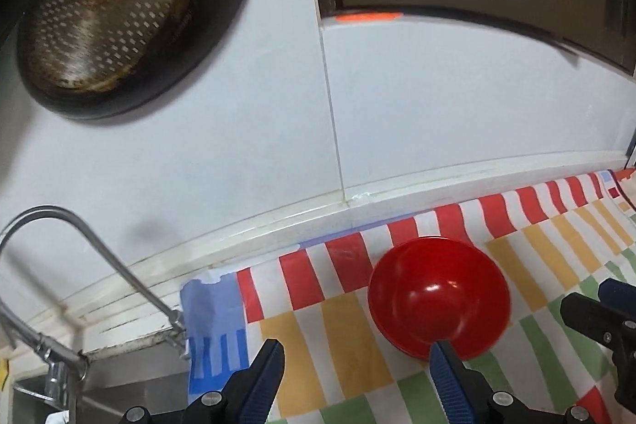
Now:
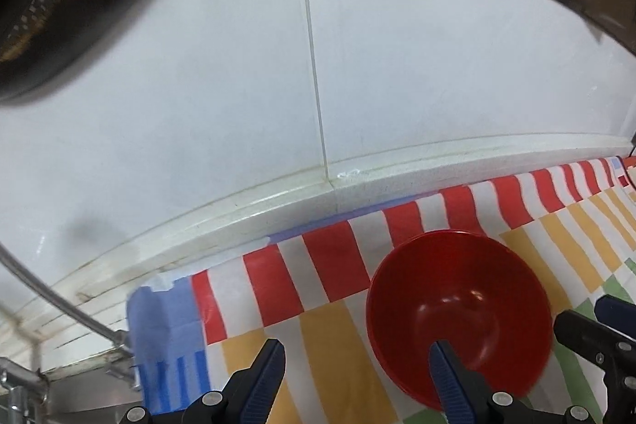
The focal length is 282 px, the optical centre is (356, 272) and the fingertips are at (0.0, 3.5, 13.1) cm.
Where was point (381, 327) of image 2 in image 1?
[381, 309]
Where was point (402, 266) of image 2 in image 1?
[396, 263]
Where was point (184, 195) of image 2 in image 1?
[234, 209]
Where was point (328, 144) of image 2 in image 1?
[344, 173]
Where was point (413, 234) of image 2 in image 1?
[408, 240]
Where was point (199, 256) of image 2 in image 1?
[243, 257]
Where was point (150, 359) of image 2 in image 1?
[199, 334]
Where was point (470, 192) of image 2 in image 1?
[460, 209]
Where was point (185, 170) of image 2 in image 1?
[236, 190]
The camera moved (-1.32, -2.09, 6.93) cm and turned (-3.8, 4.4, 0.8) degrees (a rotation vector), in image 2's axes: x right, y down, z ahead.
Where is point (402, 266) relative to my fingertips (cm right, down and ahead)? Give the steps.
In image 1: (396, 263)
Lens distortion: small
Without the rotation = (396, 263) rotated by (3.8, -4.4, -0.8) degrees = (374, 244)
Parallax in x = 374 - 402 = -28 px
Pixels from centre = 374 - 356 = 18 px
Depth = (focal length * move right - pixels from centre * move ahead) / parallax = (282 * (-1.32) - 18 * 6.93) / (-28) = (-372.24 - 124.74) / (-28) = -496.98 / (-28) = 17.7 cm
Right of the camera = (x - centre x) * depth / focal length = (402 - 356) * 17.7 / 282 = 2.9 cm
Down from the camera = (y - centre y) * depth / focal length = (266 - 272) * 17.7 / 282 = -0.4 cm
From the fingertips = (right, down, depth) - fingertips = (2.9, -0.4, 17.7) - (0.0, 3.5, 13.1) = (2.9, -3.9, 4.6) cm
Between the fingers? no
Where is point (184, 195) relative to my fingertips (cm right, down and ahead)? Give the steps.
In image 1: (234, 209)
Lens distortion: too large to triangulate
Depth by eye ~ 19.1 cm
Right of the camera ~ -14.0 cm
Down from the camera ~ -6.2 cm
From the fingertips = (right, down, depth) - fingertips = (-14.0, -6.2, 19.1) - (0.0, 3.5, 13.1) = (-14.0, -9.7, 6.0) cm
Between the fingers? no
